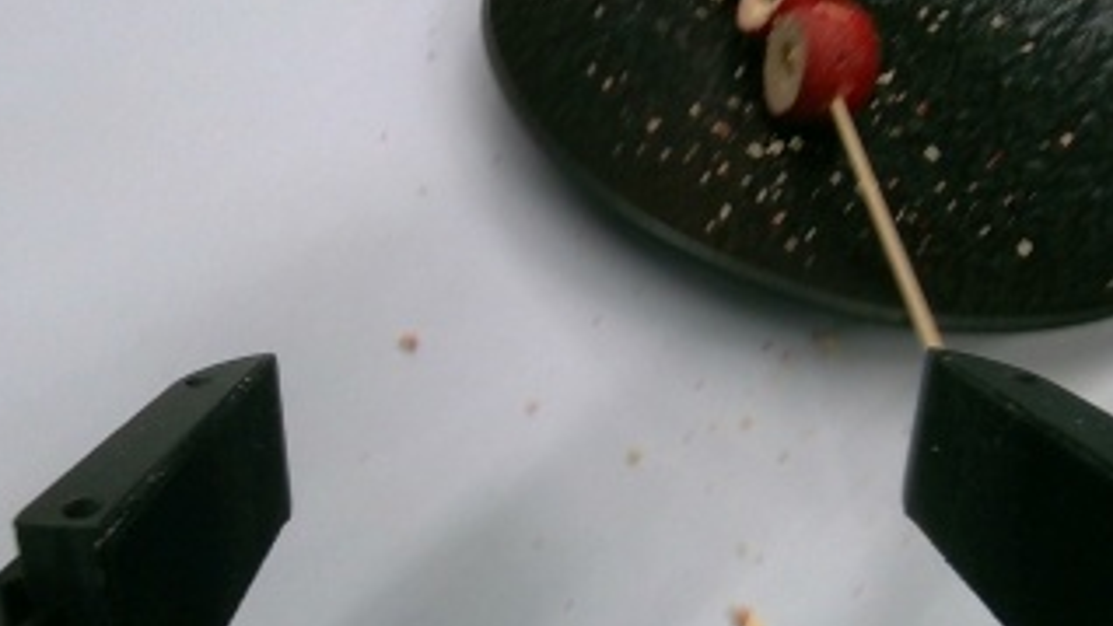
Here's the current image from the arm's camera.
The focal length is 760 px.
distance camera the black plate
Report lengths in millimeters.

211

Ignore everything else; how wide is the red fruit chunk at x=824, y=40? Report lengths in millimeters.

27

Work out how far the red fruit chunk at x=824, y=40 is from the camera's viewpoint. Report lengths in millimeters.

188

